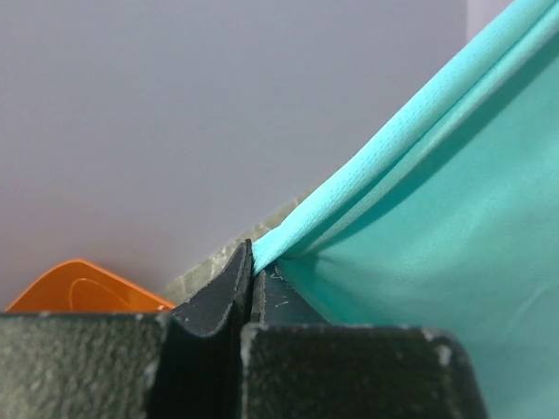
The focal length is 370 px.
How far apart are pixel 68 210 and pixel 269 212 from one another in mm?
369

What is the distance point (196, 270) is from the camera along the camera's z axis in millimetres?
721

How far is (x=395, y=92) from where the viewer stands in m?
0.776

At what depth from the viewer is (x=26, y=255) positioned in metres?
0.576

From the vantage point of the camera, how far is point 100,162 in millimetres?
564

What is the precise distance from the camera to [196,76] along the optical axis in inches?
22.50

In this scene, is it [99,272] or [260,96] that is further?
[260,96]

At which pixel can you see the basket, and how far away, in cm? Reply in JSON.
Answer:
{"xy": [78, 286], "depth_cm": 62.5}

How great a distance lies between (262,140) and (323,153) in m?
0.147

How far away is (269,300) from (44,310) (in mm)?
667

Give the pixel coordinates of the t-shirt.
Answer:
(460, 227)

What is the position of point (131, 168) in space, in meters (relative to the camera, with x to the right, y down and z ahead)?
(-0.243, -0.067, 0.591)

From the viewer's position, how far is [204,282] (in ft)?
2.273

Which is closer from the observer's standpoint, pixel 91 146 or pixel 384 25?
pixel 91 146

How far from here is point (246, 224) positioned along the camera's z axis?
0.752 metres

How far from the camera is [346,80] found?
0.706 meters

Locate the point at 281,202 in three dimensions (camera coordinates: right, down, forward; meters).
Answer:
(0.004, -0.016, 0.768)

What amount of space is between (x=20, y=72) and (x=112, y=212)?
0.240 m
